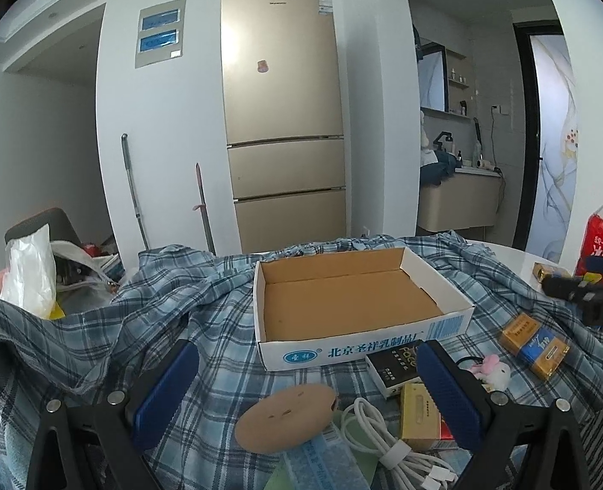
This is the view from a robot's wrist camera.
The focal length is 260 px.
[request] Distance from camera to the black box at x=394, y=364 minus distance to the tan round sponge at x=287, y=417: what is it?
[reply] 0.069 meters farther.
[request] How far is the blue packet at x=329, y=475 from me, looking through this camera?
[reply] The camera is 0.111 meters from the blue packet at x=329, y=475.
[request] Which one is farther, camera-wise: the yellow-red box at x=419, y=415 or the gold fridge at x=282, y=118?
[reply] The gold fridge is more distant.
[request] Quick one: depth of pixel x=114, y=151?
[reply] Maybe 1.315 meters.
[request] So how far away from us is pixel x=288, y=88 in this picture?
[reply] 1.003 meters.
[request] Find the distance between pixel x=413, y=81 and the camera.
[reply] About 1.146 meters from the camera.
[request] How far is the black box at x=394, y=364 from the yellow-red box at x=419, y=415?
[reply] I get 0.062 meters.
